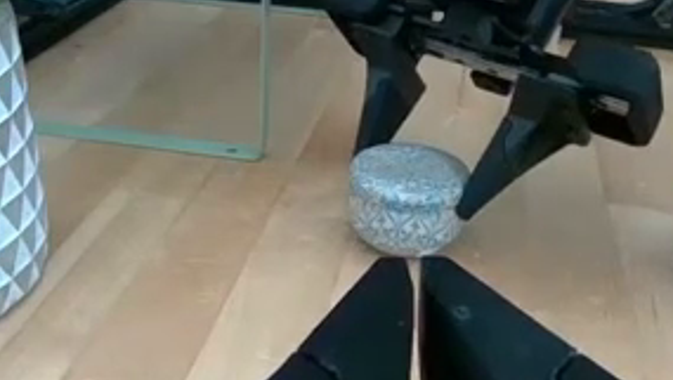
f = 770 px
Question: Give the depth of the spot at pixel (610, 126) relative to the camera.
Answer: 0.384 meters

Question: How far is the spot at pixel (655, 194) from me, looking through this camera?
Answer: 0.456 meters

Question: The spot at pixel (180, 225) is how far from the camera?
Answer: 0.401 meters

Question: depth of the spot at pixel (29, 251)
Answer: 0.340 meters

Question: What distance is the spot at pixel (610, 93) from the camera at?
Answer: 0.359 meters

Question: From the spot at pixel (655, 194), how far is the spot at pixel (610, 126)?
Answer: 0.095 meters

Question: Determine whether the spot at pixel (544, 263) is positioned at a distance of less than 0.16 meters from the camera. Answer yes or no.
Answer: no

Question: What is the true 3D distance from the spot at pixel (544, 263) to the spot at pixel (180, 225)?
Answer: 0.188 meters

